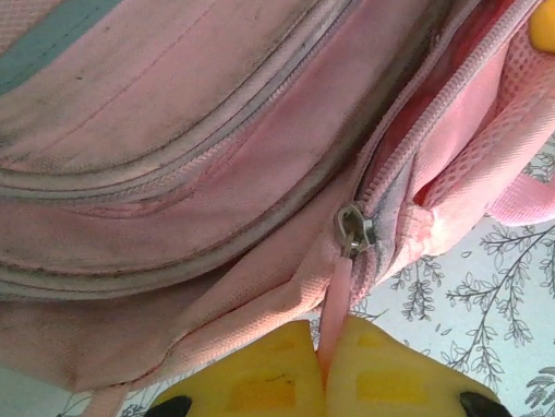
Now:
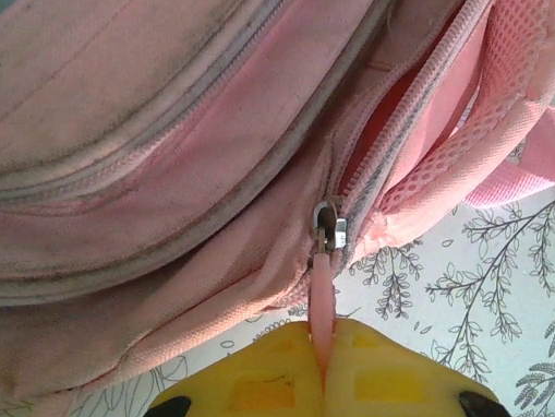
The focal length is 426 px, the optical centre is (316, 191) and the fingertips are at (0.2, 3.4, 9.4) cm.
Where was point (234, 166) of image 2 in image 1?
[284, 176]
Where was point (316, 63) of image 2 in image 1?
[361, 83]
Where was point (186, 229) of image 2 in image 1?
[237, 234]
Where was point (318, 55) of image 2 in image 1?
[364, 75]
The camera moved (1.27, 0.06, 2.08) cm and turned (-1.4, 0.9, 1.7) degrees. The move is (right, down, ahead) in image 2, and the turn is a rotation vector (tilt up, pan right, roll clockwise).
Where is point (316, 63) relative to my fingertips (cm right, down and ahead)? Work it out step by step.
In image 1: (361, 83)
Lens distortion: small
With the camera's turn undone = (361, 83) rotated by (1.4, -0.9, -1.7) degrees = (351, 71)
Parallax in x = 351 − 316 = 35 px
Pixels from centre = 351 − 316 = 35 px
Depth = (focal length × move right − pixels from centre × move ahead) ÷ parallax = (426 × 1.27 − 35 × 2.08) ÷ 35 = (541.02 − 72.8) ÷ 35 = 468.22 ÷ 35 = 13.4 cm
Right of the camera = (x − centre x) × depth ÷ focal length = (316 − 316) × 13.4 ÷ 426 = 0.0 cm
Down from the camera = (y − centre y) × depth ÷ focal length = (63 − 191) × 13.4 ÷ 426 = -4.0 cm
Offset = (right, down, depth) − fingertips = (0.0, -4.0, 13.4) − (0.2, 3.4, 9.4) = (-0.2, -7.4, 4.0) cm
Between the fingers? no
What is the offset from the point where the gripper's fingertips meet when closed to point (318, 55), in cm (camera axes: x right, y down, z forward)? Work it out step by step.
In image 1: (364, 75)
Lens distortion: small
With the camera's turn undone = (364, 75) rotated by (1.4, -0.9, -1.7) degrees = (354, 63)
Parallax in x = 354 − 318 = 36 px
Pixels from centre = 354 − 316 = 38 px
Depth = (focal length × move right − pixels from centre × move ahead) ÷ parallax = (426 × 1.27 − 38 × 2.08) ÷ 36 = (541.02 − 79.04) ÷ 36 = 461.98 ÷ 36 = 12.8 cm
Right of the camera = (x − centre x) × depth ÷ focal length = (318 − 316) × 12.8 ÷ 426 = 0.1 cm
Down from the camera = (y − centre y) × depth ÷ focal length = (55 − 191) × 12.8 ÷ 426 = -4.1 cm
Offset = (right, down, depth) − fingertips = (0.1, -4.1, 12.8) − (0.2, 3.4, 9.4) = (-0.1, -7.5, 3.4) cm
Between the fingers? no
